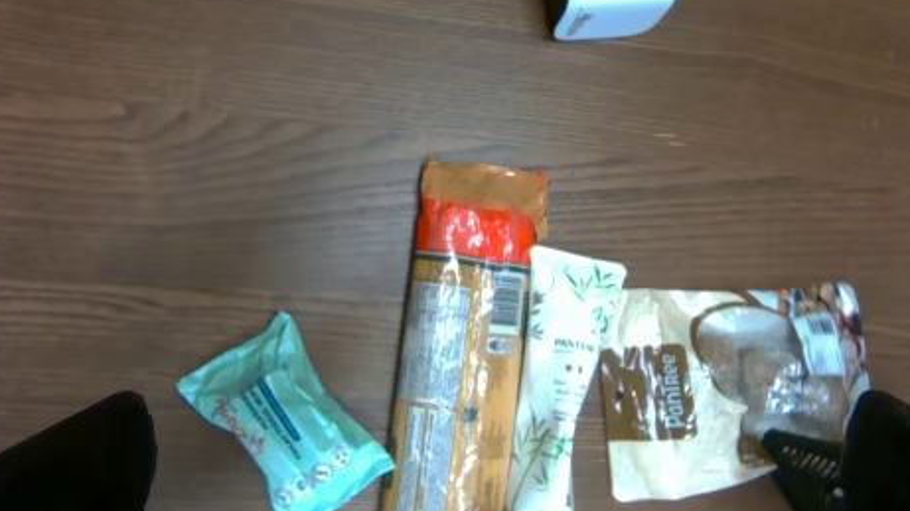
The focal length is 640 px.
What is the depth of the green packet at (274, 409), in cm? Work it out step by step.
Actual size ≈ 12.4 cm
Edges: (233, 350), (341, 503)
Size in the image = √((341 − 233)² + (503 − 350)²) = 187 px
Distance = focal length × actual size ÷ size in the image = 640 × 12.4 ÷ 187 = 42.4 cm
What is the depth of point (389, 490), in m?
0.431
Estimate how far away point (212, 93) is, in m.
0.453
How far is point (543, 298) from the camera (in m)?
0.472
